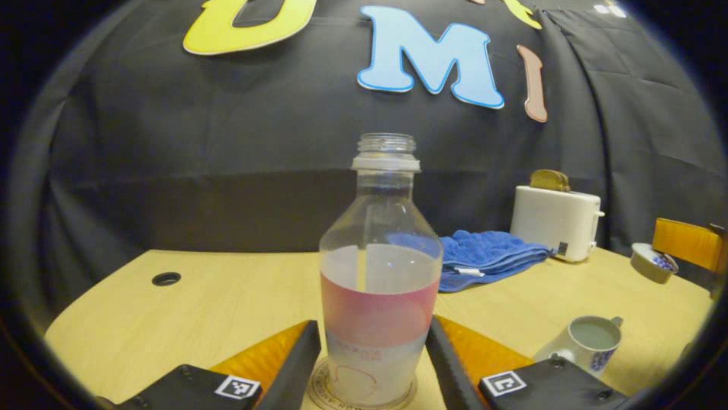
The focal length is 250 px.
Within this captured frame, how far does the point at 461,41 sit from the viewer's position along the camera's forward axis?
17.47 inches

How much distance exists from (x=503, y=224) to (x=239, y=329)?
0.597 m

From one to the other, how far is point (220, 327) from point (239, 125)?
373 mm

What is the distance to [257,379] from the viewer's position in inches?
2.60

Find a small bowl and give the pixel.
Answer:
(651, 261)

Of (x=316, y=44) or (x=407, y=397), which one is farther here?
(x=316, y=44)

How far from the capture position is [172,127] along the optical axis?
353 millimetres

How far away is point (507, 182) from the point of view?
52.2cm

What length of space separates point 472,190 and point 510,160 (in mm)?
149

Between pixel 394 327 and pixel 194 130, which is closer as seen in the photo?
pixel 394 327

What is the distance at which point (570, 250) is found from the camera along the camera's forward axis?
0.372 metres

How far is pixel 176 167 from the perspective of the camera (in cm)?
37.0

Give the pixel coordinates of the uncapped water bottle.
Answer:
[376, 295]

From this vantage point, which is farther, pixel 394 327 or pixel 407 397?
pixel 407 397

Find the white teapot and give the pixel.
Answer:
(574,355)

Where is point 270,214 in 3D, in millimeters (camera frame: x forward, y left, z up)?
(428, 173, -18)

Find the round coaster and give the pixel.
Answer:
[326, 401]

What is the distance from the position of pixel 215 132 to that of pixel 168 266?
298 mm

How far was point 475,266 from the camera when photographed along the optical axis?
0.344 meters

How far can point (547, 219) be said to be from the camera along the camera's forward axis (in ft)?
1.409

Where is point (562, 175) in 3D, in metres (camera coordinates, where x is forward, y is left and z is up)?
(0.437, -0.471, 0.085)
